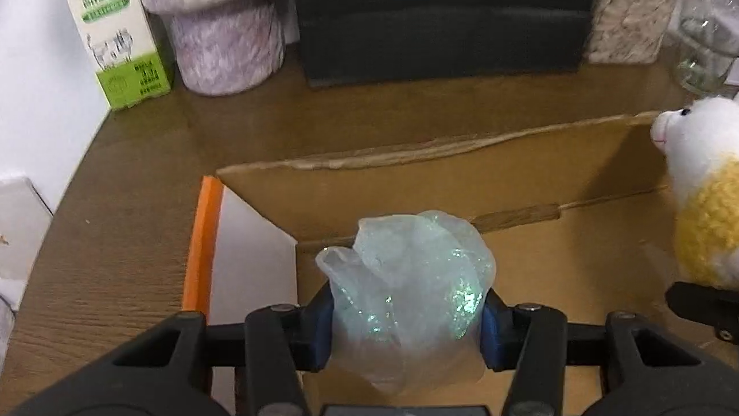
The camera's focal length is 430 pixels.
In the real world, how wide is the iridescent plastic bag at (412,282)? The true width of the iridescent plastic bag at (412,282) is 46 millimeters.
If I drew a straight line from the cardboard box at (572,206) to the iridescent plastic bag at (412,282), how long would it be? The direct distance between the cardboard box at (572,206) and the iridescent plastic bag at (412,282) works out to 172 millimeters.
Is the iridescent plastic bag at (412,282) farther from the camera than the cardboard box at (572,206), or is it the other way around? In this photo, of the iridescent plastic bag at (412,282) and the cardboard box at (572,206), the more distant one is the cardboard box.
